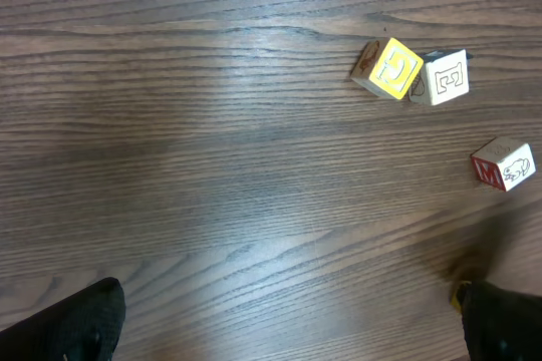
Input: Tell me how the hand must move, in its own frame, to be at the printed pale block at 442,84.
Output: 106 mm to the right, then 34 mm up, then 158 mm forward.
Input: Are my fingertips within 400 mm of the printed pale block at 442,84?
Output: Yes.
